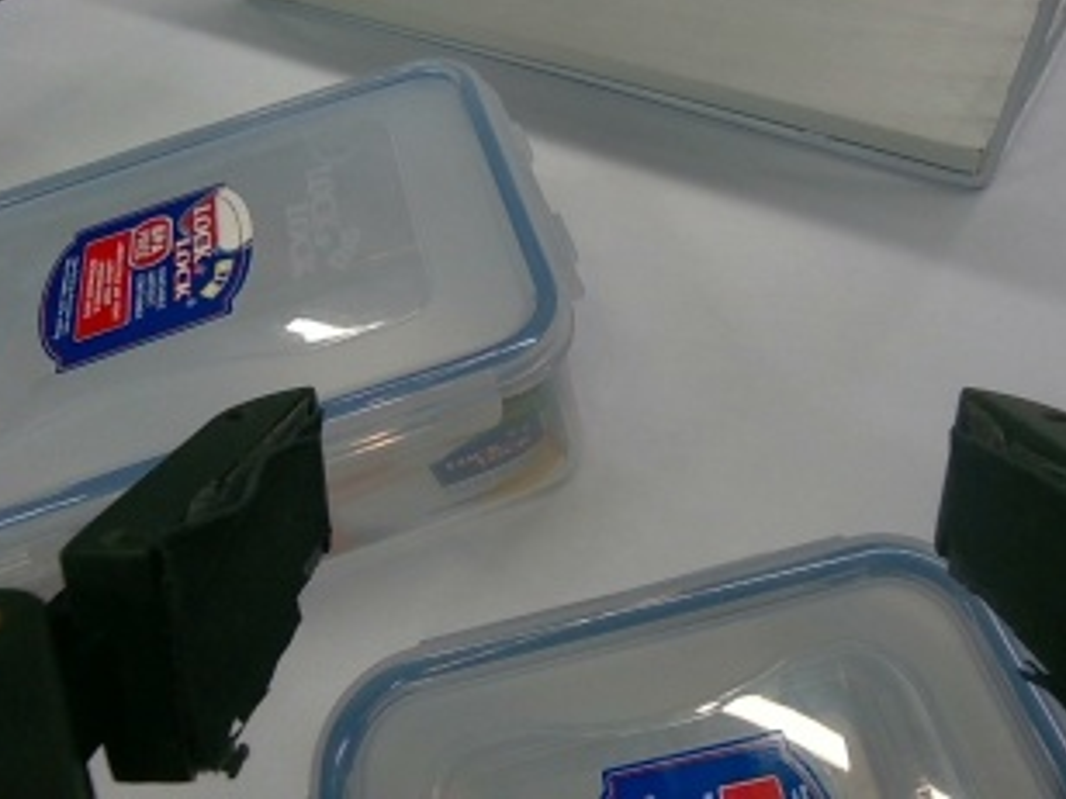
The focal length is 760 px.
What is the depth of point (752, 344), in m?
0.234
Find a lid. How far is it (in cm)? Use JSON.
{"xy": [804, 672], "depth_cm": 17.8}
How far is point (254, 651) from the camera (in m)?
0.075
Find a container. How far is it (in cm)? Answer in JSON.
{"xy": [327, 247], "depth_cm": 18.2}
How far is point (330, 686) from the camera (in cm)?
19.4
